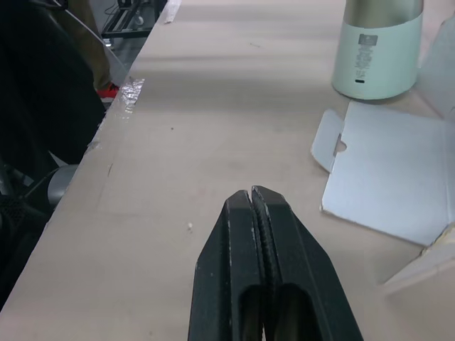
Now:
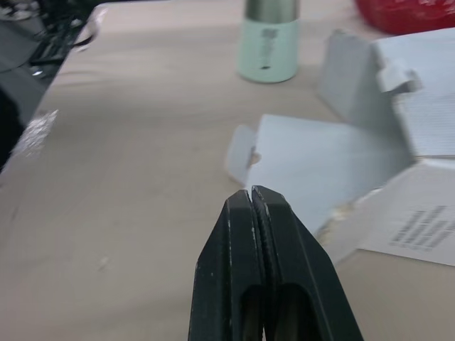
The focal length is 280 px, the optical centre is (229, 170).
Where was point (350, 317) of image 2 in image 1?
on the gripper
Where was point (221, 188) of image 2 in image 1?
[305, 173]
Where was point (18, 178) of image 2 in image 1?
[110, 139]
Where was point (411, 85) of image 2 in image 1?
out of view
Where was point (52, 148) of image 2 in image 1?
[140, 114]
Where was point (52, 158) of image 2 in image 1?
[141, 123]
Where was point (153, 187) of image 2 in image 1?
[236, 162]
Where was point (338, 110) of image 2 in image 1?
[437, 105]
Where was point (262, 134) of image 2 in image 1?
[349, 123]
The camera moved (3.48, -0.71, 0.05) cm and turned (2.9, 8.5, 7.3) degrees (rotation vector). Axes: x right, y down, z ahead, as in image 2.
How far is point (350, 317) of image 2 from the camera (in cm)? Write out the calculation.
Match in image 1: it moves with the camera, so can't triangulate
Estimated depth ≈ 5.6 cm
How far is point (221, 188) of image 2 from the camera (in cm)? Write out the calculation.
Match in image 1: (305, 173)
Lens distortion: small
Corrected for the turn = (305, 173) rotated by (-2.9, -8.5, -7.3) degrees = (263, 180)
Shift in x = 263 − 221 = 42 px
Pixels from centre = 263 − 229 = 34 px
Depth = (focal length × move right − pixels from centre × move ahead) ÷ shift = (280 × 3.48 − 34 × 0.05) ÷ 42 = (974.4 − 1.7) ÷ 42 = 972.7 ÷ 42 = 23.2 cm
